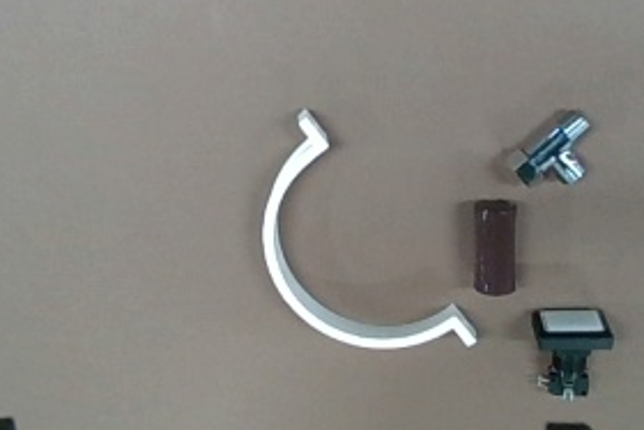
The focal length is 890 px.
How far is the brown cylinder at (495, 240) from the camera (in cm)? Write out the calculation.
Physical span ≈ 6.5 cm
Endpoints: (495, 201), (495, 295)
Span in the image = 295 - 201 = 94 px
Depth = focal length · physical span / span in the image = 890 · 6.5 / 94 = 61.5 cm
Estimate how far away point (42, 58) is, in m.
0.62
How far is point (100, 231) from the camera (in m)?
0.64
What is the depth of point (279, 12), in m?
0.60
